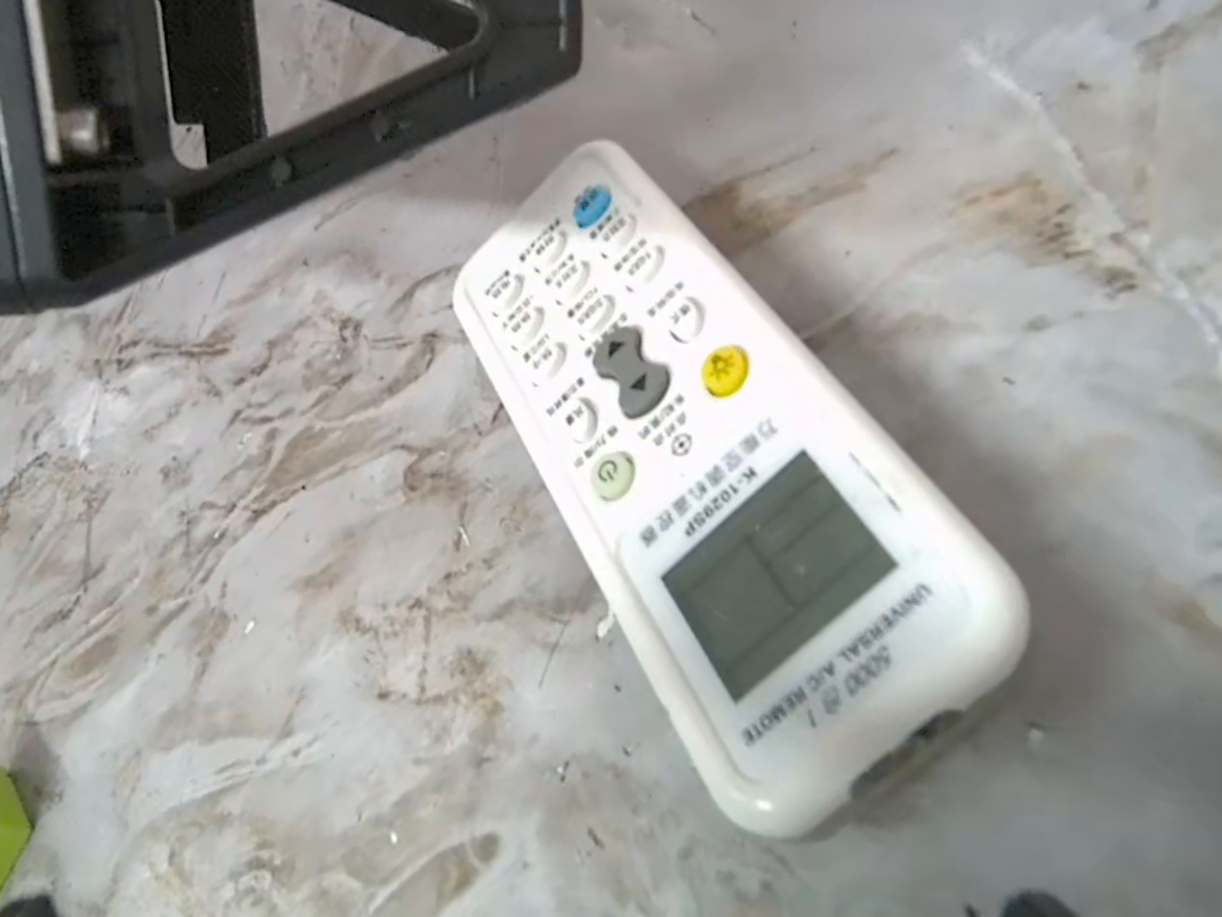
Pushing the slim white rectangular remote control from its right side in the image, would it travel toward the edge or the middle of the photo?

the middle

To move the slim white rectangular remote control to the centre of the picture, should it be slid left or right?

left

